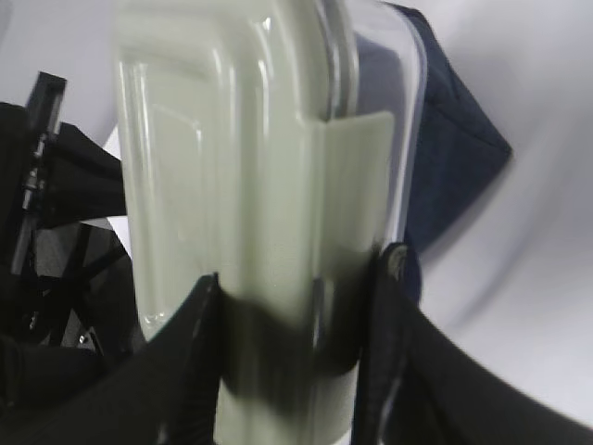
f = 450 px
### depth from camera for point (56, 86)
Use centimetres.
approx. 29.5 centimeters

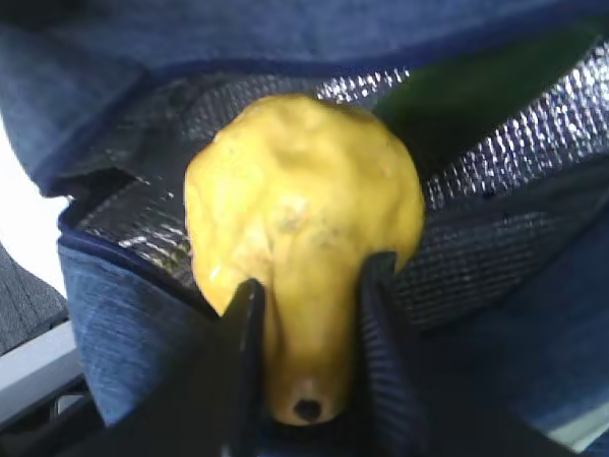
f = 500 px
### depth from camera for point (13, 202)
Use centimetres.
approx. 32.7 centimeters

